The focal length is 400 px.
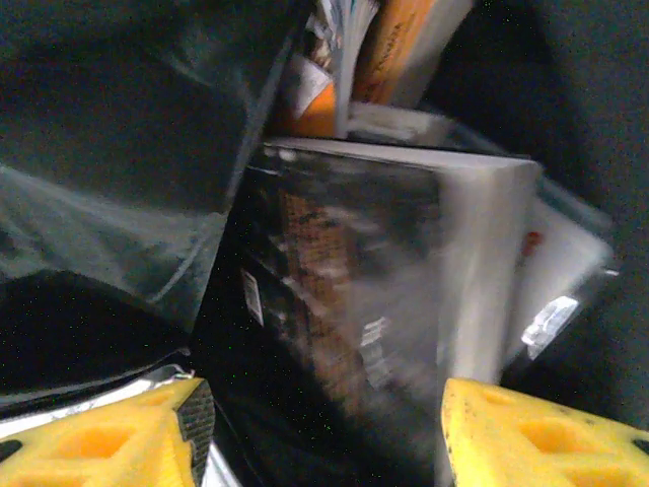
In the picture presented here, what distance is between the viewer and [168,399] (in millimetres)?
79

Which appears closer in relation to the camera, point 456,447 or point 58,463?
point 58,463

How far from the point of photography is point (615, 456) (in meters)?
0.059

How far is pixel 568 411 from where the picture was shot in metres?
0.072

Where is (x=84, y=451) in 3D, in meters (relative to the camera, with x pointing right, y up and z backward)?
(-0.043, -0.036, -0.070)

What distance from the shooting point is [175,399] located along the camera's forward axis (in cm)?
7.9

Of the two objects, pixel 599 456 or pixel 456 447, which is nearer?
pixel 599 456

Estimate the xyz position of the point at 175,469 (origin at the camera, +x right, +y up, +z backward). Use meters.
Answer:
(-0.028, -0.042, -0.074)

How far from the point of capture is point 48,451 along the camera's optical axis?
0.062 meters

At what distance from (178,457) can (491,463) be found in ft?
0.187

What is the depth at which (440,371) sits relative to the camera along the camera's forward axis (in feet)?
0.403

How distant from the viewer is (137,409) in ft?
0.245

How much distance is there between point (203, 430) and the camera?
0.089m

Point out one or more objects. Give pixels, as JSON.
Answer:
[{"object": "dark book", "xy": [345, 294]}]

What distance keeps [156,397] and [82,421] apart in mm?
14

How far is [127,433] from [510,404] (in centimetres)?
7.1

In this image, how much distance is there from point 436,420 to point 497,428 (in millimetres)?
67
